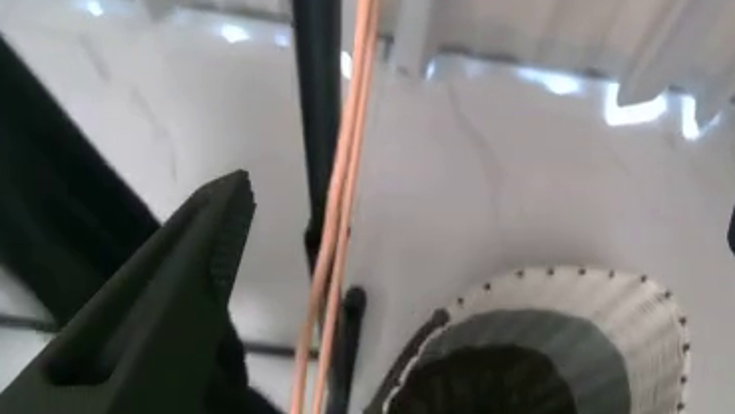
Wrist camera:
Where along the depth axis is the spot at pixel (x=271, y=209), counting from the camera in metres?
Its depth is about 1.25 m.
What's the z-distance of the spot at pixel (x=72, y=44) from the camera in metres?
It's 1.39 m away.
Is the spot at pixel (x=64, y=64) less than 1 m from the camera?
no
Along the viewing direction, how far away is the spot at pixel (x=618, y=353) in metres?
It's about 0.85 m away.
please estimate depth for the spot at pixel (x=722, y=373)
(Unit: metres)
Looks like 1.15 m.
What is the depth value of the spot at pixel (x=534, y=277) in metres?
It's roughly 0.75 m from the lens.
